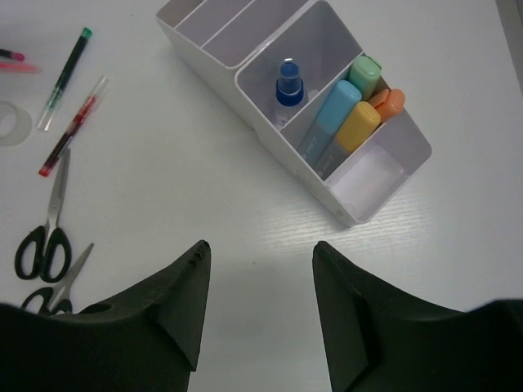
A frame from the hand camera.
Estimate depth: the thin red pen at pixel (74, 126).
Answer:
38.0 cm
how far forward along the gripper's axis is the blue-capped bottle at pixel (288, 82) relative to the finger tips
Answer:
13.8 cm
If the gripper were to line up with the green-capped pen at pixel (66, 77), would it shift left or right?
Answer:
left
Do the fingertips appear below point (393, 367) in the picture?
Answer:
no
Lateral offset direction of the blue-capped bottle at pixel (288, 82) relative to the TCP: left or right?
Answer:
right
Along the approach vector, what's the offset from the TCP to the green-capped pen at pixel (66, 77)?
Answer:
29.3 cm
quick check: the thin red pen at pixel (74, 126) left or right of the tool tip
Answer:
left
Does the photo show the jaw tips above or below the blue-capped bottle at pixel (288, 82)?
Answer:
below
